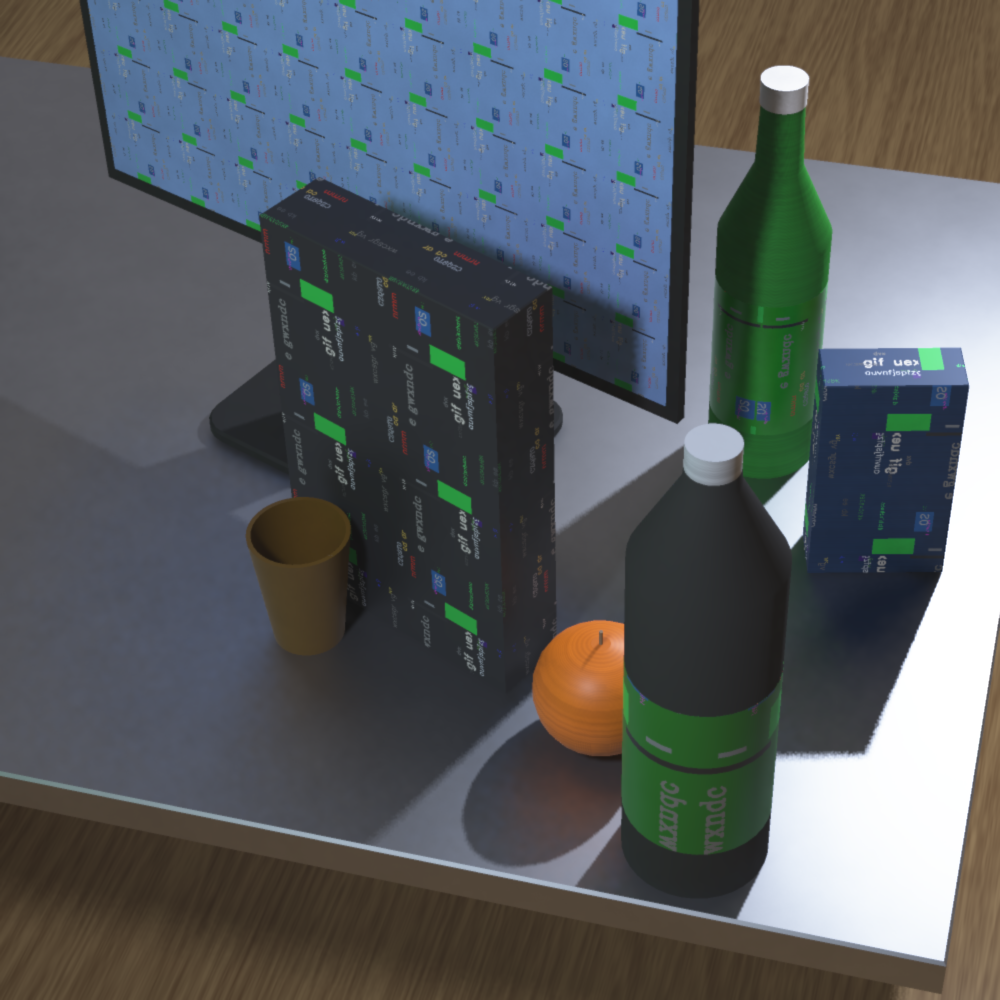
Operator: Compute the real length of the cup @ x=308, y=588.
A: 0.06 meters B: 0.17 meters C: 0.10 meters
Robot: C
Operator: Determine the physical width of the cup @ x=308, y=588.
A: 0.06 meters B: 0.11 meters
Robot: A
